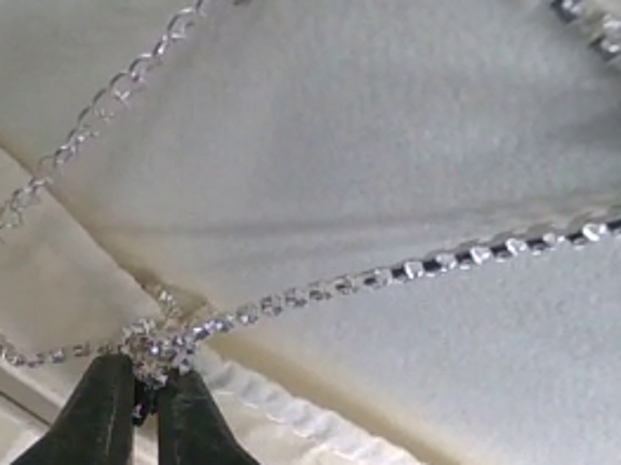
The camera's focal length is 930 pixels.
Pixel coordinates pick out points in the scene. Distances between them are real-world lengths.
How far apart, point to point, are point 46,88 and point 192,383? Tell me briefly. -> approx 4.7 cm
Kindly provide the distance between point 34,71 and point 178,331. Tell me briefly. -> Somewhere around 5.0 cm.
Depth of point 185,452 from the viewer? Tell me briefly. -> 10.3 cm.
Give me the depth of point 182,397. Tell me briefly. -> Somewhere near 12.6 cm.
